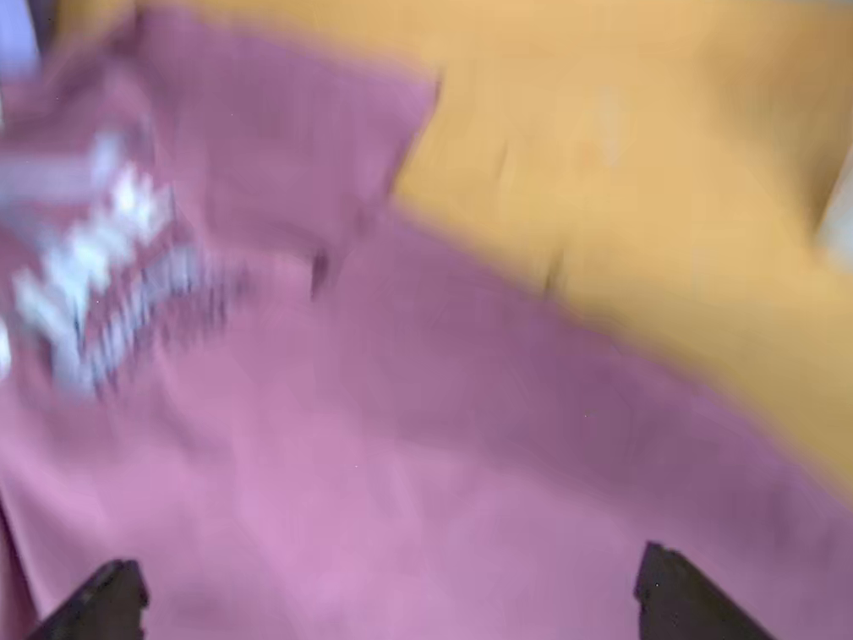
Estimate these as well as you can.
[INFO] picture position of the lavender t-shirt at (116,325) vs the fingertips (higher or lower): higher
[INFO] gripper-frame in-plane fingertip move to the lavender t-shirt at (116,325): left: 14.1 cm, then down: 7.8 cm
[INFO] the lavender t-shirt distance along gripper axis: 19.9 cm
